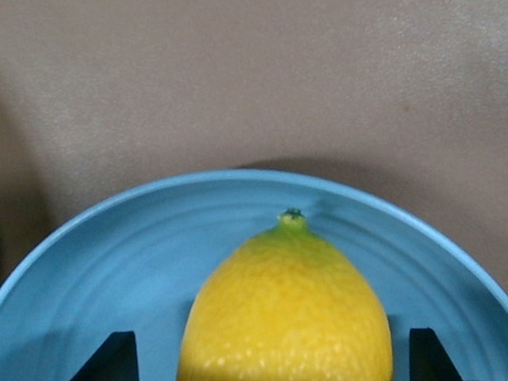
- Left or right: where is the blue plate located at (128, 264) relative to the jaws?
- left
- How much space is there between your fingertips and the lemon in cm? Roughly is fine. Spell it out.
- six centimetres
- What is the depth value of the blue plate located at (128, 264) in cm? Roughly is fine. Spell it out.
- fifteen centimetres
